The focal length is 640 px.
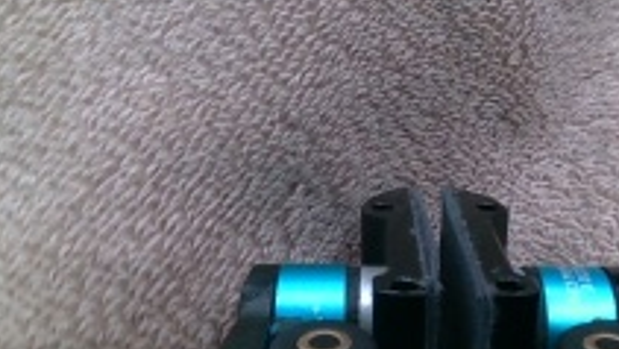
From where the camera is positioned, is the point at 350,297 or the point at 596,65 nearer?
the point at 350,297

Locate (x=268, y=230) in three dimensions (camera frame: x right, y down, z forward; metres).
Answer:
(-0.007, 0.010, 0.115)

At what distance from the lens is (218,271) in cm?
10.8

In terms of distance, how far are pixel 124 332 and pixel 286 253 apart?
0.030 metres

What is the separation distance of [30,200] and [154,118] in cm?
2.7

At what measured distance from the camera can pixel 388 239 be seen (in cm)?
9.1

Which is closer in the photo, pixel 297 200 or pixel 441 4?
pixel 297 200

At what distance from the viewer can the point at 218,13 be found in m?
0.137

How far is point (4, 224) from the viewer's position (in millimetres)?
123

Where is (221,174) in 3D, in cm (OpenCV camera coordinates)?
(-1.7, 0.0, 12.8)

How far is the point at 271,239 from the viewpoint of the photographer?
0.378ft

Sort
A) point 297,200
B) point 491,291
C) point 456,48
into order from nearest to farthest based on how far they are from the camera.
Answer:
point 491,291
point 297,200
point 456,48

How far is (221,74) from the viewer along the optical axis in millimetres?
134

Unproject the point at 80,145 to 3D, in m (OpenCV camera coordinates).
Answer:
(-0.044, -0.005, 0.128)

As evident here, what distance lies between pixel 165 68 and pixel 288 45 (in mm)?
26

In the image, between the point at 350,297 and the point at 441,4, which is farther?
the point at 441,4

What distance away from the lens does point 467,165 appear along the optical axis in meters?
0.130

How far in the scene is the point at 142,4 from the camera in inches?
4.71

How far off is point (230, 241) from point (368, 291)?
3.6cm

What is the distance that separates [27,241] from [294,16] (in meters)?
0.069

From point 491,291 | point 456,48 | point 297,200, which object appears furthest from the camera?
point 456,48

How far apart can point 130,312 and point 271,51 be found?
2.38 inches

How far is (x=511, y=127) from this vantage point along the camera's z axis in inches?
5.24
